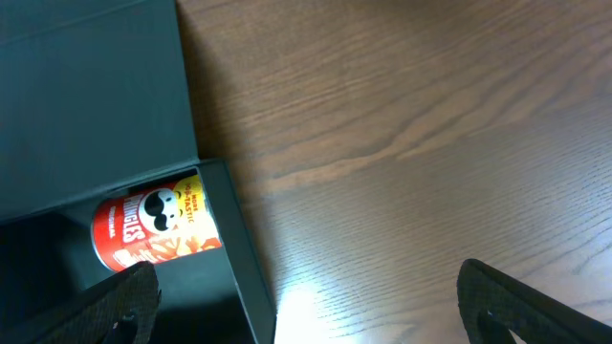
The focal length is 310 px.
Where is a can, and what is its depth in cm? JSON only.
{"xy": [154, 225], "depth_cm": 24.7}
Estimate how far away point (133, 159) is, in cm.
23.7
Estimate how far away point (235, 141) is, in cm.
31.2
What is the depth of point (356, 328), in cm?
33.4
